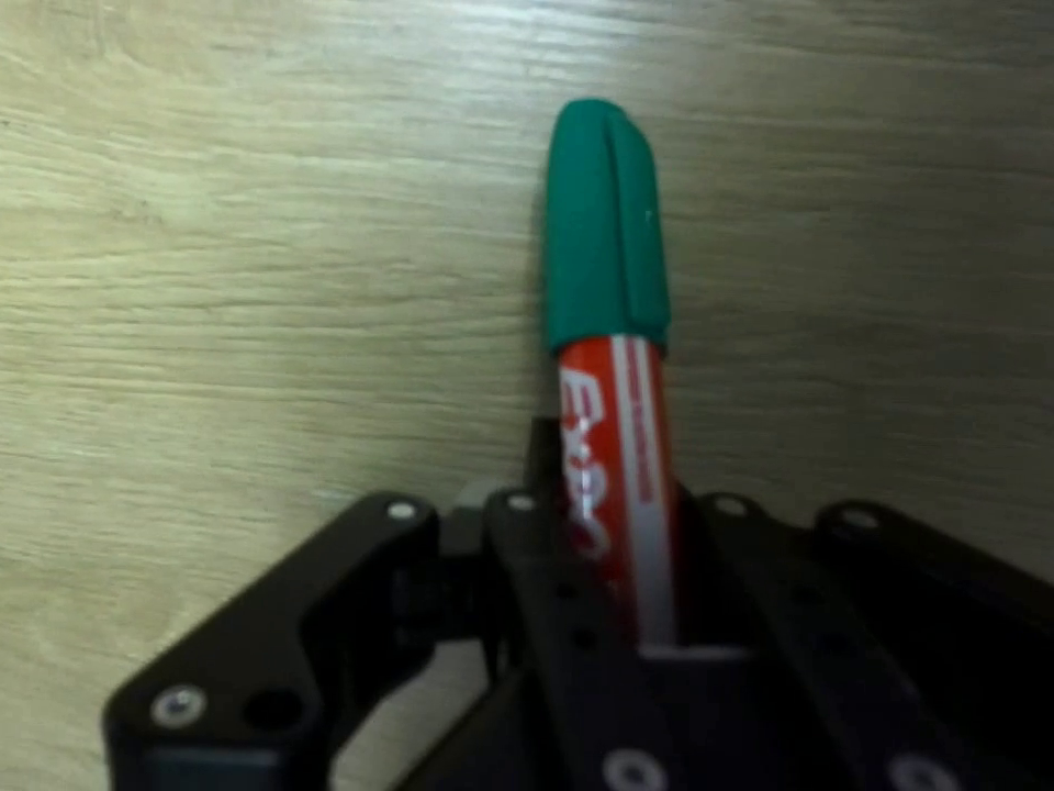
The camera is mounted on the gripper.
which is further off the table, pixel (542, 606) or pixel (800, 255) Pixel (542, 606) is higher.
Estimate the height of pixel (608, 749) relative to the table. Its height is 138 millimetres.
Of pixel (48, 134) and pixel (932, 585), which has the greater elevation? Pixel (932, 585) is higher.
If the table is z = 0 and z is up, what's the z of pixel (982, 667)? Its height is 101 millimetres.
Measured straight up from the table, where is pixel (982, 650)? It's 101 millimetres up.
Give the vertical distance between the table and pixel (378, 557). It's 98 millimetres up.
